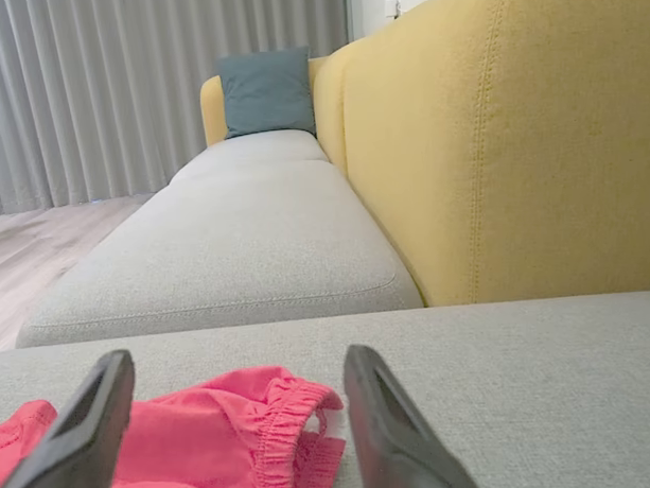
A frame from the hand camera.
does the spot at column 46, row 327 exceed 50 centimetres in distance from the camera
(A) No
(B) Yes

B

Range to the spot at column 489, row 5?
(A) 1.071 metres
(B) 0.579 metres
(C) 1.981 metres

B

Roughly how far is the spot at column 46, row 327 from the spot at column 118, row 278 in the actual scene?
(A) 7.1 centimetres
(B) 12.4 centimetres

B

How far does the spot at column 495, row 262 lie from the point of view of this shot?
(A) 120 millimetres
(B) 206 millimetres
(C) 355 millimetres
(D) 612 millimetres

D

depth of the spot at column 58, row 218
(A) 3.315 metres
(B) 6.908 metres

A

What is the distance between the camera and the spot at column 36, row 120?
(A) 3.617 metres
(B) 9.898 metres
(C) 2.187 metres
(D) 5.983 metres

A

